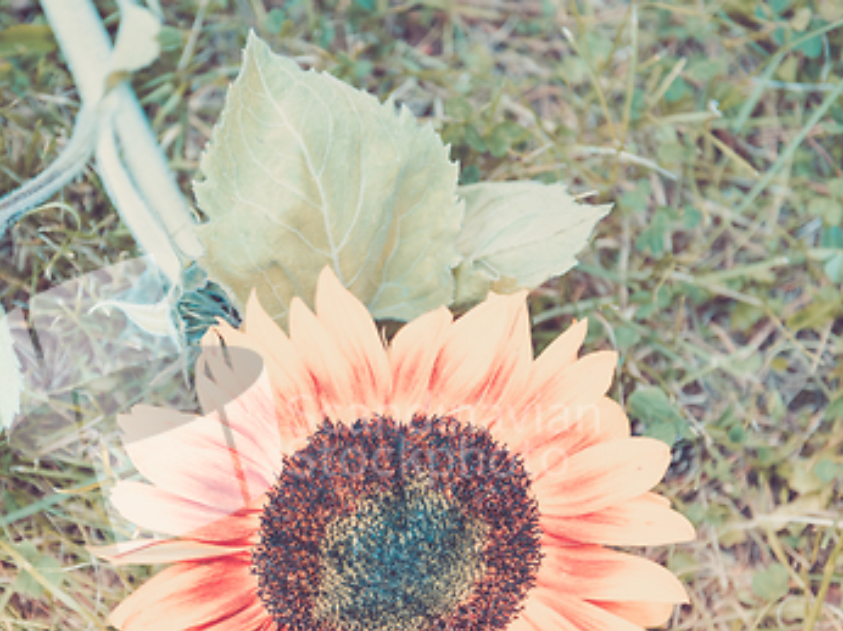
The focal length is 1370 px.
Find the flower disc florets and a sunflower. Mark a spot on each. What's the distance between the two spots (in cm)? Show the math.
Flower disc florets: pixel (398, 539), depth ≈ 29.2 cm
Sunflower: pixel (400, 534), depth ≈ 29.2 cm
Gap across the image ≈ 0.1 cm
Depth gap = 29.2 − 29.2 = 0.0 cm
Total distance = √(gap across the image² + depth gap²) = √(0.1² + 0.0²) = 0.1 cm
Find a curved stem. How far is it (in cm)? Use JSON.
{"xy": [57, 169], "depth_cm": 34.6}
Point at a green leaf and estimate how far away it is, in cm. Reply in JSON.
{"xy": [325, 193], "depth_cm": 30.7}
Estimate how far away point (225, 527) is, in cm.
30.6
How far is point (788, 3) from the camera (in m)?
0.38
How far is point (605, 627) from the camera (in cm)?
30.9
